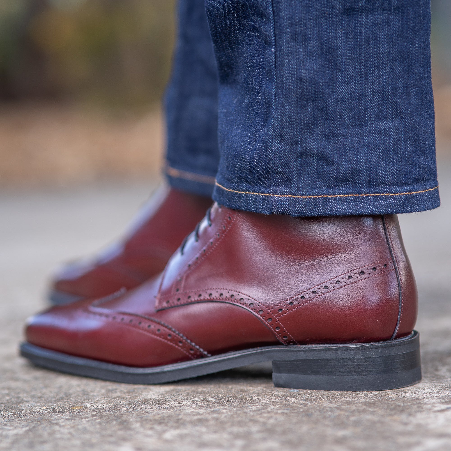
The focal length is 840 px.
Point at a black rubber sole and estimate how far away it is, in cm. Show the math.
Location: (282, 357)
Edges: (23, 355), (420, 365)
Span in the image = √((420 − 23)² + (365 − 355)²) = 397 px
Actual span ≈ 29.7 cm
Depth = focal length × actual span ÷ span in the image = 840 × 29.7 ÷ 397 = 62.8 cm
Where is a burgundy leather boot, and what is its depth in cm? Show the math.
Location: (254, 309)
Edges: (27, 333), (414, 290)
Span in the image = √((414 − 27)² + (333 − 290)²) = 389 px
Actual span ≈ 29.5 cm
Depth = focal length × actual span ÷ span in the image = 840 × 29.5 ÷ 389 = 63.7 cm
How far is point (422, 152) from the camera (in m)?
0.612
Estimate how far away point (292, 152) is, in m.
0.608
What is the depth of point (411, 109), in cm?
60.5
